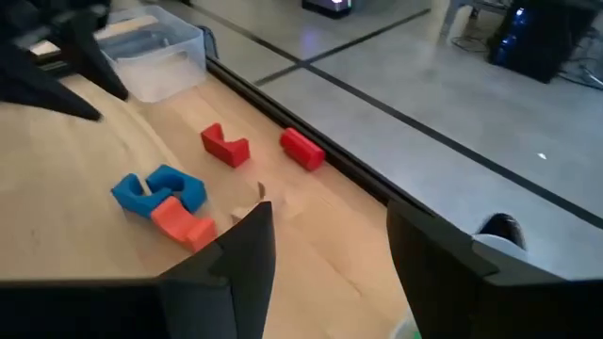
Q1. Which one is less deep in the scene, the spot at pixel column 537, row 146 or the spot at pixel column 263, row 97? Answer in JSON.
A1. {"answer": "spot at pixel column 263, row 97"}

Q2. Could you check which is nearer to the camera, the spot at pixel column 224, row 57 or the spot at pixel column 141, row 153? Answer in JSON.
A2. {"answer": "spot at pixel column 141, row 153"}

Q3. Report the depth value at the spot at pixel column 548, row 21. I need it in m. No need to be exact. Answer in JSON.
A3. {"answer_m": 2.1}

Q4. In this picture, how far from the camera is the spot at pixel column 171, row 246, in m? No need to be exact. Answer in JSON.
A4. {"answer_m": 0.3}

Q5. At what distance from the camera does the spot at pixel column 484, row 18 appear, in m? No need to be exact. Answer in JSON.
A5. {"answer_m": 2.9}

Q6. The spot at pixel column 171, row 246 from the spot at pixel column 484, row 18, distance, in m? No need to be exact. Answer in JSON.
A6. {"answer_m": 3.5}

